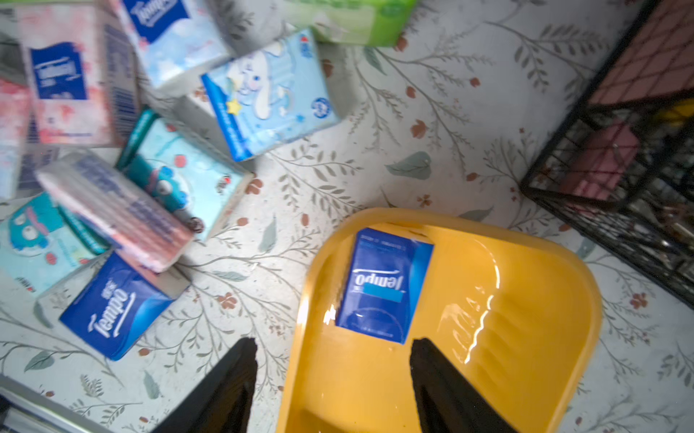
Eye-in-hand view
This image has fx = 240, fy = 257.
- I need the 3D location of the dark blue Tempo packet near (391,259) in the camera's coordinate frame (x right, y down, z forward). What is it in cm?
= (3.7, 2.9, 16.1)
